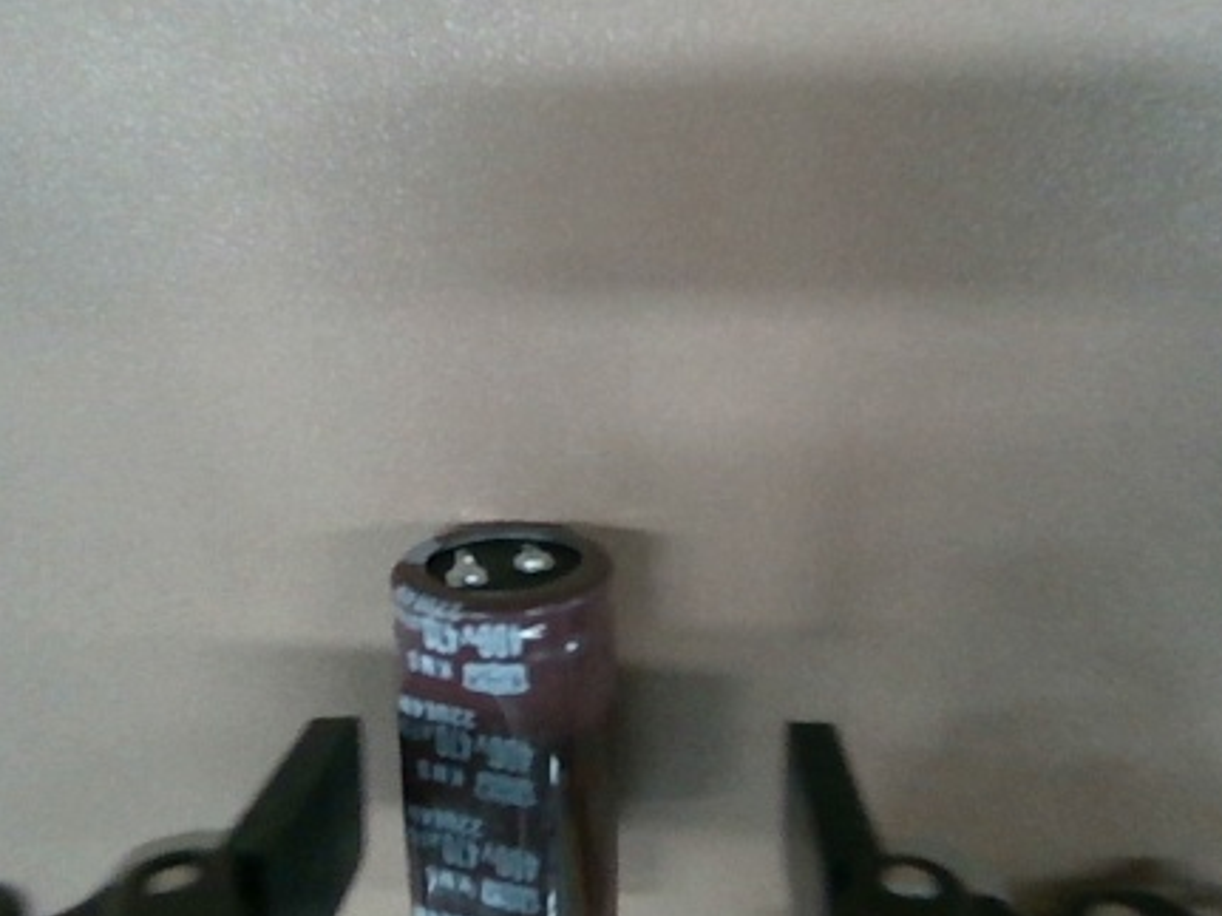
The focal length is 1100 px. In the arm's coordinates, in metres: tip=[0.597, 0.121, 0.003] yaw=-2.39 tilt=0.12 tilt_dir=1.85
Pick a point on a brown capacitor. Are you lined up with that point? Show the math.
Brown capacitor: pixel (503, 769)
Going straight down, the gripper lands at: (569, 810)
Gap right in the image ≈ -0.006 m
Gap up in the image ≈ 0.018 m
Image right, in the arm's axes = (cos(yaw), sin(yaw)) = (cos(-2.39), sin(-2.39)) = (-0.731, -0.683)
Image up, in the arm's axes = (-sin(yaw), cos(yaw)) = (0.683, -0.731)
Move = gap right · image right + gap up · image up = -0.006 · (-0.731, -0.683) + 0.018 · (0.683, -0.731) = (0.017, -0.009) m
Goal = tip + move = (0.597, 0.121) + (0.017, -0.009) = (0.614, 0.112) m
Distance to move = √(0.017² + (-0.009)²) = 0.019 m
Lined up (within 0.02 m)? 0.019 < 0.02, so yes
